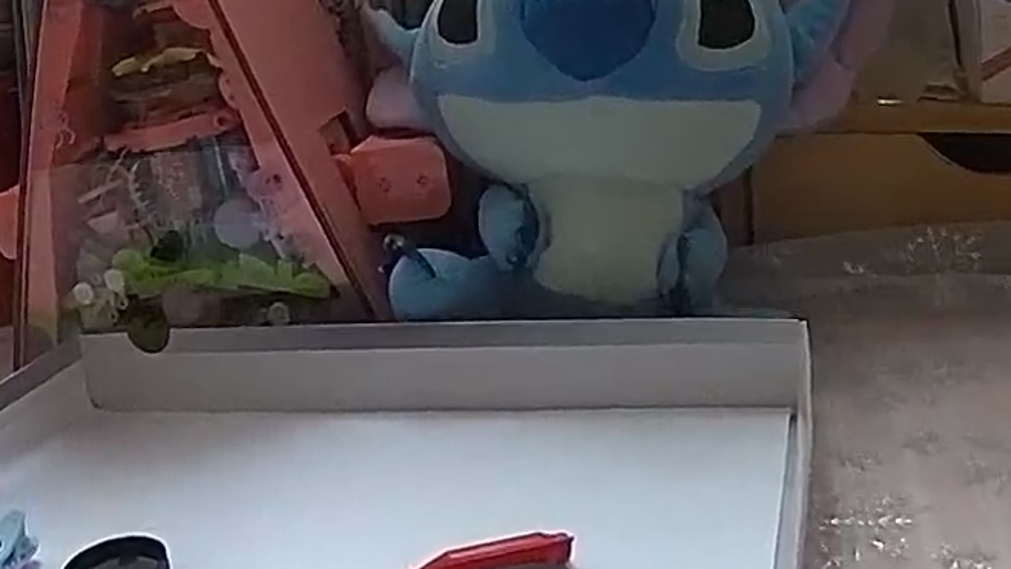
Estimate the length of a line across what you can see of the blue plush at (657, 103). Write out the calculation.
Physical size ≈ 20.3 cm
Edge pixels: (370, 110), (844, 100)
Size in pixels = √((844 - 370)² + (110 - 100)²) = 474 px
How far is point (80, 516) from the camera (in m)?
0.363
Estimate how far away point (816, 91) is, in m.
0.461
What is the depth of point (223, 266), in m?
0.457
